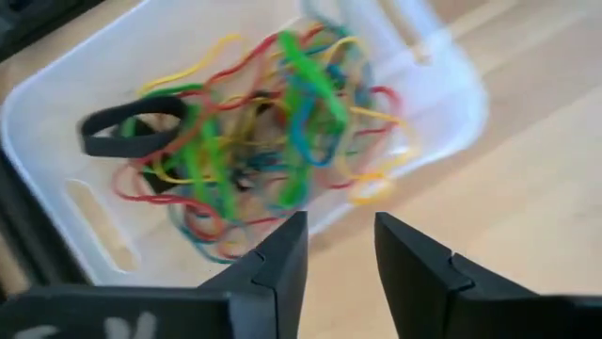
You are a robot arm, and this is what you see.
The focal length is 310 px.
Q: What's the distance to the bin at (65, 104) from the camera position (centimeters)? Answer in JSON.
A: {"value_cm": 21.9}
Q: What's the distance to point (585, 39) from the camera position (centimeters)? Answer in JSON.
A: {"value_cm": 21.7}
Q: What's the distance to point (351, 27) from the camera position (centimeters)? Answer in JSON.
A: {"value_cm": 21.8}
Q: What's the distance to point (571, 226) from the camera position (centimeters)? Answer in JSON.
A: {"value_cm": 21.7}
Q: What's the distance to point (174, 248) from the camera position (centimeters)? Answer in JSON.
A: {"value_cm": 21.8}
